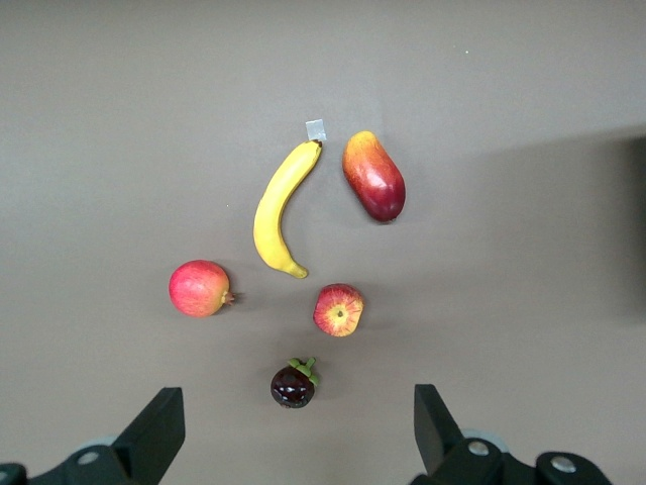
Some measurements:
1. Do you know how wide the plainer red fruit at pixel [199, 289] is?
About 8.0 cm
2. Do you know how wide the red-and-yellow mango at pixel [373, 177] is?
About 6.1 cm
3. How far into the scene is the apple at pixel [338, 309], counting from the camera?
About 50.4 cm
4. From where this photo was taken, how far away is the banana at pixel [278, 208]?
About 51.9 cm
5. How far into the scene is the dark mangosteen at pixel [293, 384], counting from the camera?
About 53.4 cm
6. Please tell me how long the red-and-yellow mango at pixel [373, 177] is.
About 11.4 cm
